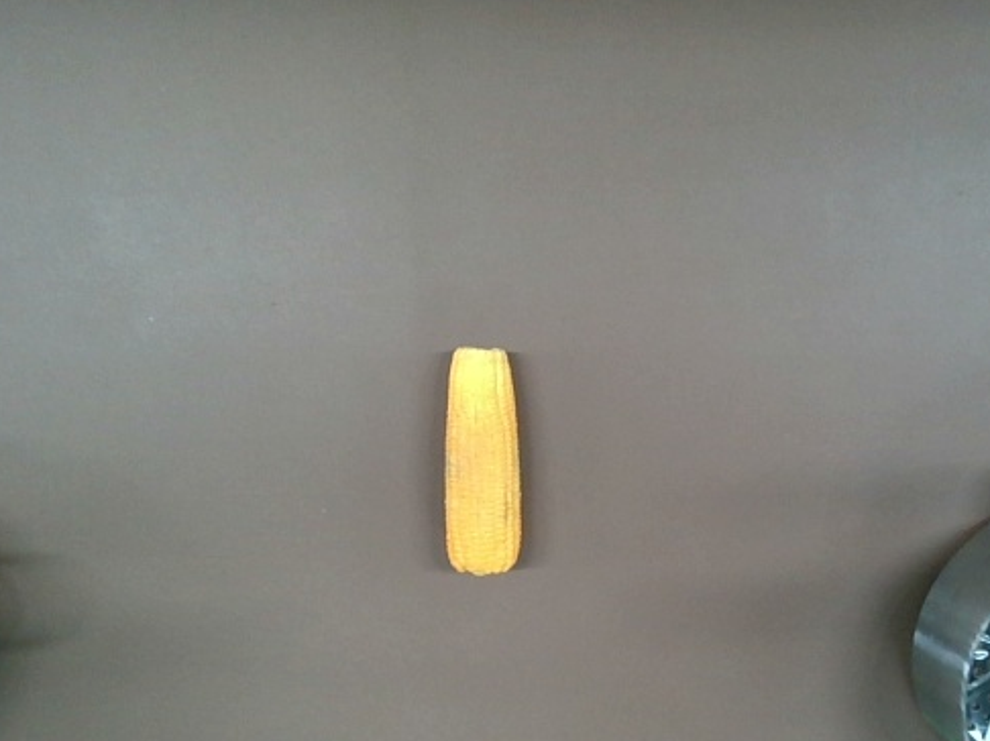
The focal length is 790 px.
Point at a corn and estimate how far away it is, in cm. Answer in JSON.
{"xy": [485, 503], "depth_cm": 52.3}
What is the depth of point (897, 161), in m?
0.533
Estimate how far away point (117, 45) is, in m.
0.502
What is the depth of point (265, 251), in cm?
52.9
